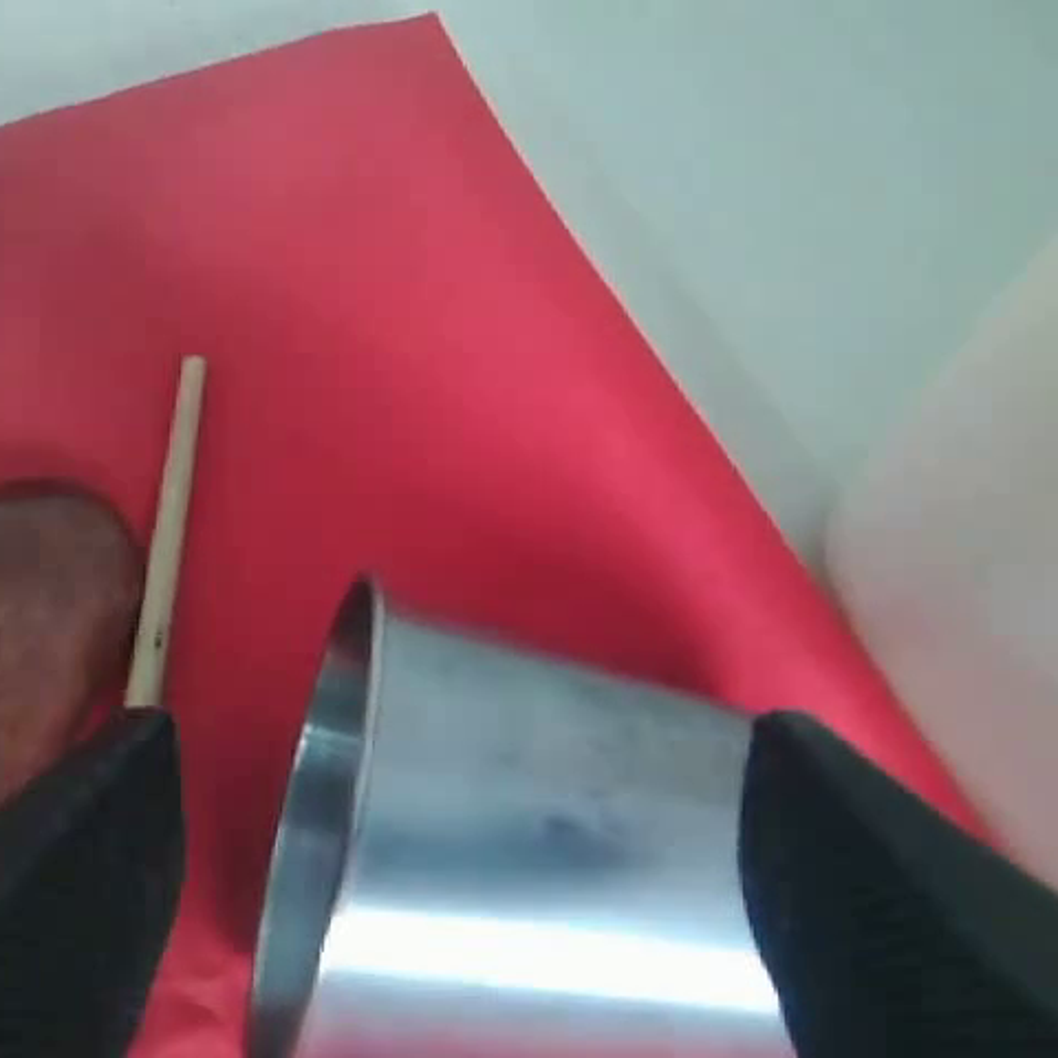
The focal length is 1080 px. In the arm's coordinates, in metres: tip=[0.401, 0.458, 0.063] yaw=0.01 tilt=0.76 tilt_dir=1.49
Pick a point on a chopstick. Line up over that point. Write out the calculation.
Chopstick: pixel (177, 483)
Going straight down, the gripper lands at: (454, 809)
Gap right in the image ≈ -0.048 m
Gap up in the image ≈ 0.068 m
Image right, in the arm's axes = (cos(yaw), sin(yaw)) = (cos(0.01), sin(0.01)) = (1.000, 0.010)
Image up, in the arm's axes = (-sin(yaw), cos(yaw)) = (-0.010, 1.000)
Move = gap right * image right + gap up * image up = -0.048 * (1.000, 0.010) + 0.068 * (-0.010, 1.000) = (-0.049, 0.068) m
Target = tip + move = (0.401, 0.458) + (-0.049, 0.068) = (0.352, 0.526) m
Distance to move = sqrt((-0.049)^2 + 0.068^2) = 0.084 m
Lined up before moving (within 0.02 m)? 0.084 >= 0.02, so no
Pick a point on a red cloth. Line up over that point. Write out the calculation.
Red cloth: pixel (441, 413)
Going straight down, the gripper lands at: (454, 809)
Gap right in the image ≈ 0.004 m
Gap up in the image ≈ 0.089 m
Image right, in the arm's axes = (cos(yaw), sin(yaw)) = (cos(0.01), sin(0.01)) = (1.000, 0.010)
Image up, in the arm's axes = (-sin(yaw), cos(yaw)) = (-0.010, 1.000)
Move = gap right * image right + gap up * image up = 0.004 * (1.000, 0.010) + 0.089 * (-0.010, 1.000) = (0.003, 0.089) m
Target = tip + move = (0.401, 0.458) + (0.003, 0.089) = (0.404, 0.547) m
Distance to move = sqrt(0.003^2 + 0.089^2) = 0.089 m
Lined up before moving (within 0.02 m)? 0.089 >= 0.02, so no
